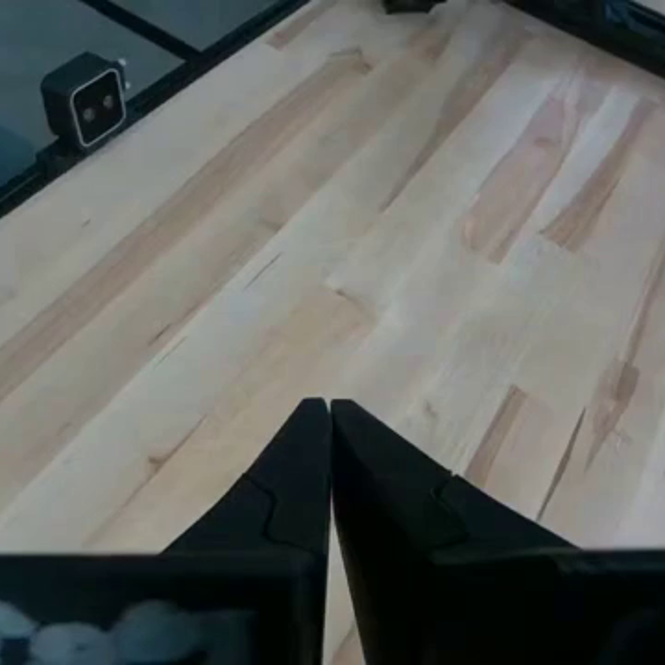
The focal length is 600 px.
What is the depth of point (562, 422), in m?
0.352
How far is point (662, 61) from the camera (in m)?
0.565
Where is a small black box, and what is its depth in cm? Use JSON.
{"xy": [85, 85], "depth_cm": 37.8}
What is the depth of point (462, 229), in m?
0.427
